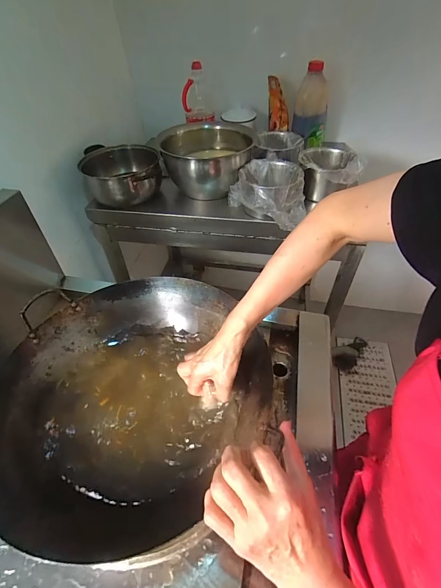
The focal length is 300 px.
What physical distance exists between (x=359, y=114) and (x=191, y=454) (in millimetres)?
1368

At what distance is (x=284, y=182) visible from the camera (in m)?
0.806

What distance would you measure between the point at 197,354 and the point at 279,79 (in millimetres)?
884

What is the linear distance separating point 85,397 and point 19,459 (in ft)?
0.409

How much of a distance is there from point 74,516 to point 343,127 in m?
1.465

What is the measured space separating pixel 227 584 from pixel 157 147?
96.8 centimetres

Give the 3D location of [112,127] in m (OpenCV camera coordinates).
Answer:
(-0.448, -0.693, 1.174)

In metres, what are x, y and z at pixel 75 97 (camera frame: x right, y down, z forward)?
(-0.499, -0.679, 0.965)

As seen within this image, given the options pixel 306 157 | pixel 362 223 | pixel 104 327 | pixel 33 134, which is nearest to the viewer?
pixel 362 223

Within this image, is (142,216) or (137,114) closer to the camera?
(142,216)

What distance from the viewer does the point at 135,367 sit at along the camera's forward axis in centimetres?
57.5

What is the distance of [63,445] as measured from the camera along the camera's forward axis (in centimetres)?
46.5

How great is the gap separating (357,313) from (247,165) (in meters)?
1.127

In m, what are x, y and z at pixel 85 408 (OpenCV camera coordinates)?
(-0.229, 0.192, 0.511)

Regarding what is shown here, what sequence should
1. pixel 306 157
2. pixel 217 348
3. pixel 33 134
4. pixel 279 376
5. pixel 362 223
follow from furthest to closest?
pixel 33 134
pixel 306 157
pixel 279 376
pixel 217 348
pixel 362 223

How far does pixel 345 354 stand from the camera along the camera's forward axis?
144.8 centimetres

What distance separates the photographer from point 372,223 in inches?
13.03

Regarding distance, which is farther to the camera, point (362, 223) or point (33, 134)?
point (33, 134)

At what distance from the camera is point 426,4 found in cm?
90.7

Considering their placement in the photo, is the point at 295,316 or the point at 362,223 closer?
the point at 362,223

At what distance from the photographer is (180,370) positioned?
519mm

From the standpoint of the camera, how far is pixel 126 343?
607 millimetres

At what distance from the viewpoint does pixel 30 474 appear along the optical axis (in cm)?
41.3
